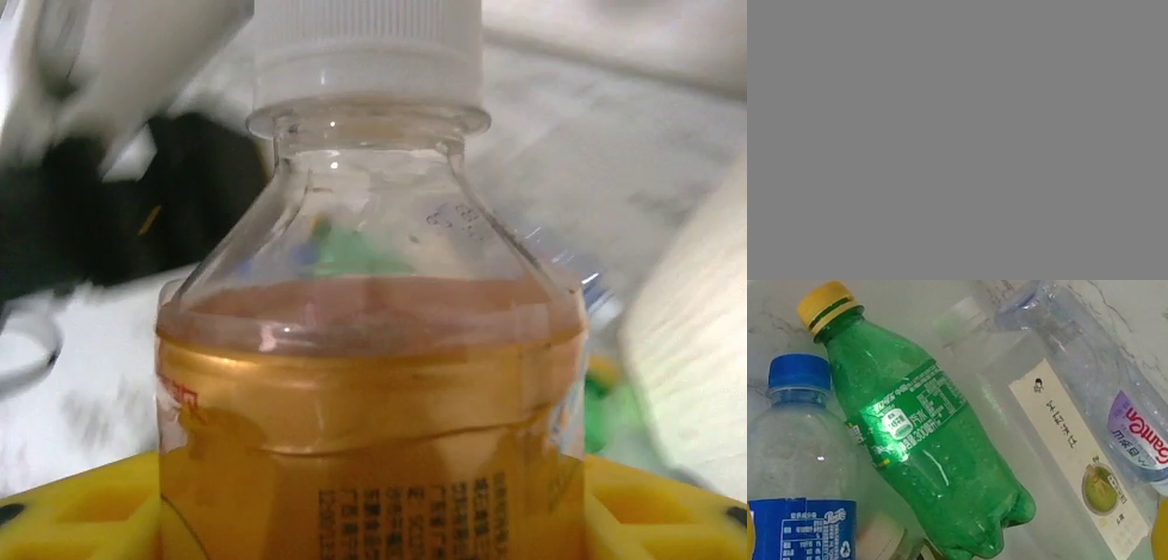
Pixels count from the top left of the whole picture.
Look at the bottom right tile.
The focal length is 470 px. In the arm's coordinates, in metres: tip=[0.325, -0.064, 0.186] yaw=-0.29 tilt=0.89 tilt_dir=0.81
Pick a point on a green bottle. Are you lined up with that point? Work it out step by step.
Green bottle: at (920, 441)
Spot straight below the gripper: (816, 503)
Gap right in the picture ≈ 0.046 m
Gap up in the picture ≈ 0.028 m
Picture right, in the arm's axes = (cos(yaw), sin(yaw)) = (cos(-0.29), sin(-0.29)) = (0.958, -0.286)
Picture up, in the arm's axes = (-sin(yaw), cos(yaw)) = (0.286, 0.958)
Move = gap right * picture right + gap up * picture up = 0.046 * (0.958, -0.286) + 0.028 * (0.286, 0.958) = (0.052, 0.014) m
Target = tip + move = (0.325, -0.064) + (0.052, 0.014) = (0.377, -0.050) m
Distance to move = sqrt(0.052^2 + 0.014^2) = 0.054 m
Lined up (within 0.02 m)? 0.054 >= 0.02, so no
